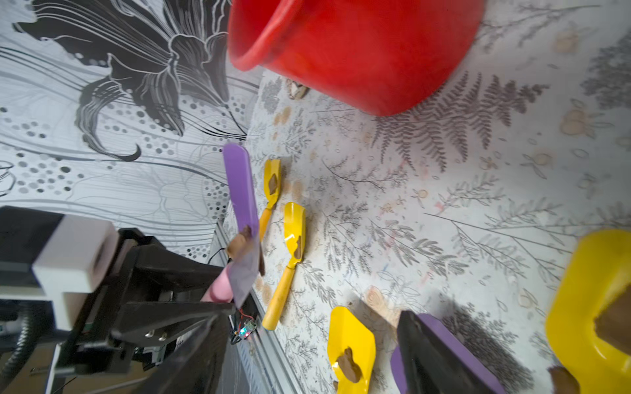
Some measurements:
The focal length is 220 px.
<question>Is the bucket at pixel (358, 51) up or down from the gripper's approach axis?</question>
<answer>You'd move up.</answer>
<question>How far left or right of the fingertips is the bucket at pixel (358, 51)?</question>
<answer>3.4 centimeters right or so.</answer>
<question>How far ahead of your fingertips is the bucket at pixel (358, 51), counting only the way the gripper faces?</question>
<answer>About 13.7 centimeters, forward only.</answer>
